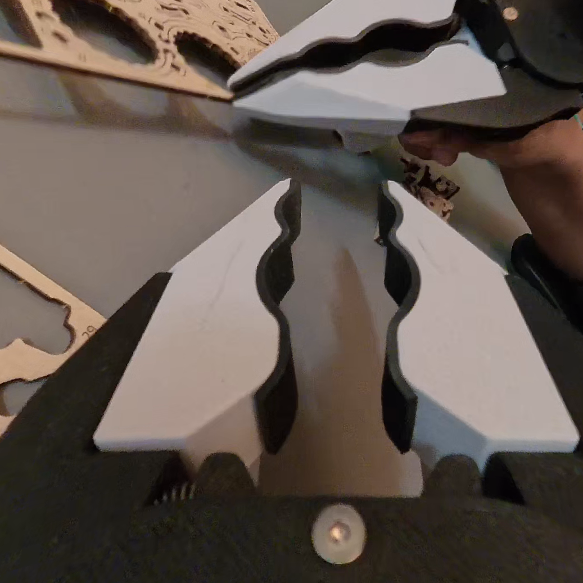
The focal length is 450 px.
Operator: Which is the more distant of the point at (504,158) and the point at (217,90)? Format: JSON
Robot: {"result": "point at (504,158)"}
Operator: Which is the more distant of the point at (578,12) and the point at (565,443)? Format: JSON
Robot: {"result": "point at (578,12)"}
Operator: Which is the more distant of the point at (479,204) and the point at (3,185)? Format: JSON
Robot: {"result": "point at (479,204)"}
